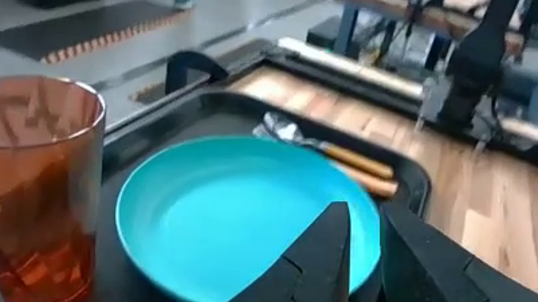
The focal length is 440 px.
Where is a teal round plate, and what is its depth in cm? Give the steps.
Location: (223, 197)
Opposite edges: (119, 234), (373, 203)
Span in the image = sqrt((373 - 119)^2 + (234 - 203)^2) = 256 px
Actual span ≈ 24.8 cm
Depth = focal length * actual span / span in the image = 440 * 24.8 / 256 = 42.6 cm
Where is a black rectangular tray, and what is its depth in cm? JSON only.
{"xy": [213, 112], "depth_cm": 63.1}
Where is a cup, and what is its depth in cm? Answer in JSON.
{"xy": [18, 124], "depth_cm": 29.1}
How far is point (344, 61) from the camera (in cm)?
93.7
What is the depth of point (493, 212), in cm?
58.0
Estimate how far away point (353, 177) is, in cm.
55.3
